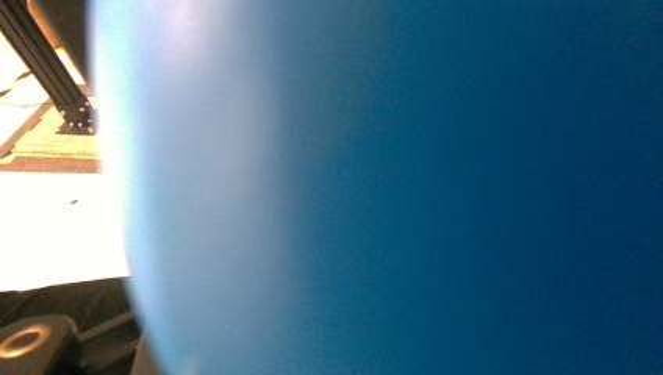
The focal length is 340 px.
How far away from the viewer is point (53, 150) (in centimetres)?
112.8

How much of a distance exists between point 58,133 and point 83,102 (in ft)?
0.51

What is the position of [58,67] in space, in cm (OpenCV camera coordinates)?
(-86.0, -38.2, 106.7)

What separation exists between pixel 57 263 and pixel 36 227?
0.528 ft

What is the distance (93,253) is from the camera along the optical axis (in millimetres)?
890

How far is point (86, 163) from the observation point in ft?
3.60

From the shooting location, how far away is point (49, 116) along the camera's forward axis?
4.080 ft

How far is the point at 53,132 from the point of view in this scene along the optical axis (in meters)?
1.18

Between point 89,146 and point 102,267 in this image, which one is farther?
point 89,146

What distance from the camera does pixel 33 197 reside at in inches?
39.81

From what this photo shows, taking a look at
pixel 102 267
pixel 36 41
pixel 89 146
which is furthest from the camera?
pixel 89 146

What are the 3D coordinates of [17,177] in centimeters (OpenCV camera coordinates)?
(-98.3, -3.5, 106.1)

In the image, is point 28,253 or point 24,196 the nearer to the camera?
point 28,253

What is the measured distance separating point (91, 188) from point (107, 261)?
291 mm

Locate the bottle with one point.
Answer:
(391, 188)

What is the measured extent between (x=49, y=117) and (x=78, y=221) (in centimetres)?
55.1

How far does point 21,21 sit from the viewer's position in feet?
3.13

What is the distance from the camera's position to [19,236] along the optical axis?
92.4 centimetres
